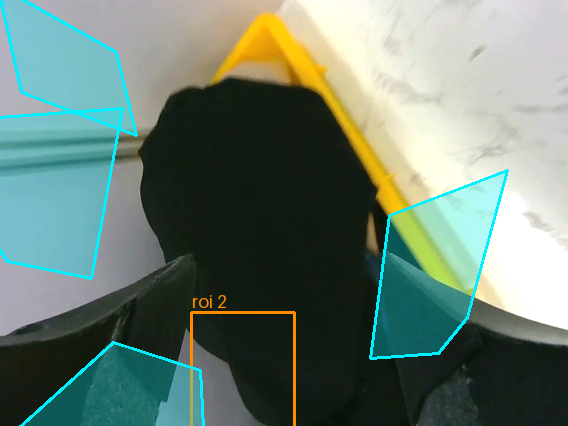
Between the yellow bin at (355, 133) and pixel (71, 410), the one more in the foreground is pixel (71, 410).
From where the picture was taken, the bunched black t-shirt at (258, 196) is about 26cm away.
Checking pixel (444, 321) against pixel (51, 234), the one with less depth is pixel (444, 321).
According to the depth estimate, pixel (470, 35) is 28cm from the camera.
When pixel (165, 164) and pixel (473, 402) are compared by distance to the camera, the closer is pixel (473, 402).
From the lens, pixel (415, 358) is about 10cm away.
